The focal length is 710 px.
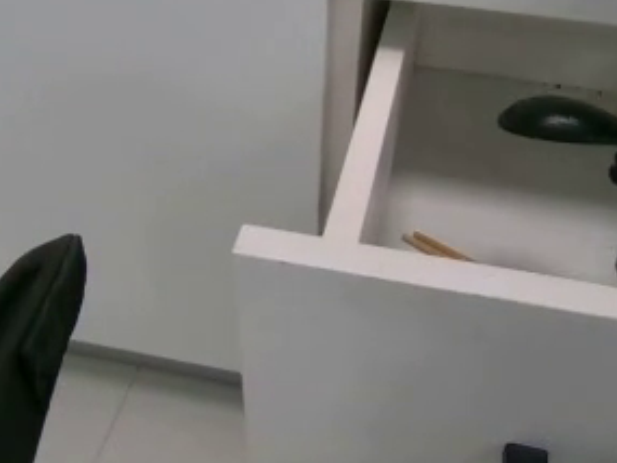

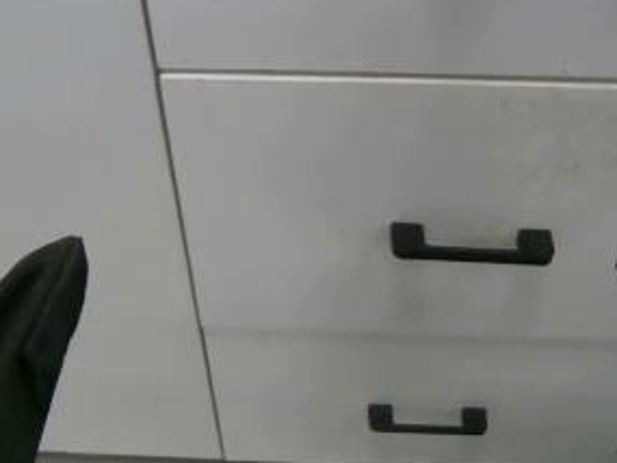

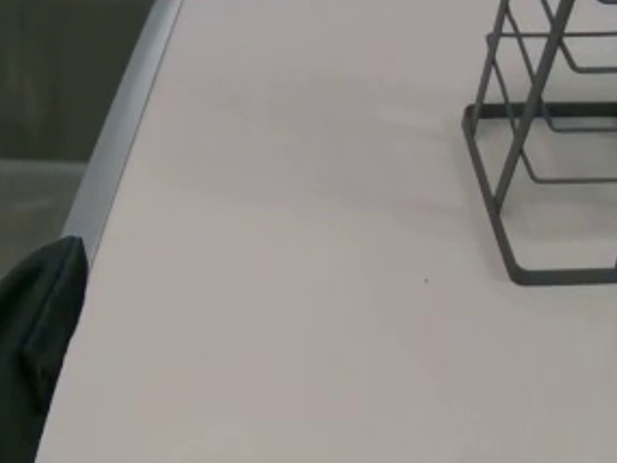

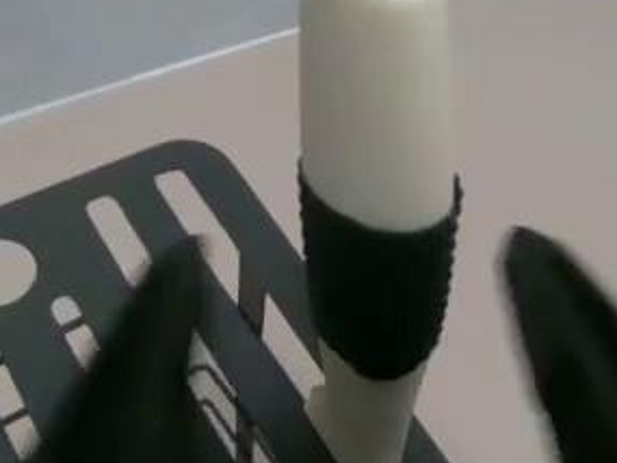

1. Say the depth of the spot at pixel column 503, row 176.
Its depth is about 47.1 cm.
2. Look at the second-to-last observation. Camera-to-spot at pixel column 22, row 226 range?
That's 61.9 cm.
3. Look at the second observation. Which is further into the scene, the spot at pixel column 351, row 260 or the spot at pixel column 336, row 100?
The spot at pixel column 351, row 260 lies farther out.
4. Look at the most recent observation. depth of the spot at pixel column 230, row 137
49.4 cm from the camera.
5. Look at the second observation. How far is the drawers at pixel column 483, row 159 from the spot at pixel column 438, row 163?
Roughly 2.6 cm.
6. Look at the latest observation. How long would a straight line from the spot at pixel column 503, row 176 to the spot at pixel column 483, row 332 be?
I'd say 13.4 cm.
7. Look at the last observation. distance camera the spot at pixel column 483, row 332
It's 37.7 cm away.
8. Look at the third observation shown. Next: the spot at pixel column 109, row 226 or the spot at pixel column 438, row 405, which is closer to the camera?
The spot at pixel column 438, row 405, I think.
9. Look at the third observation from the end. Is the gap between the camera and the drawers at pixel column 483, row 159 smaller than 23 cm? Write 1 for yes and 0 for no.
0
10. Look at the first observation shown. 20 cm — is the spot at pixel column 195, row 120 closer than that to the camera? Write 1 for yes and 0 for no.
0
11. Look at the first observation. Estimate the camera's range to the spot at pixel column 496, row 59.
I'd estimate 66.1 cm.
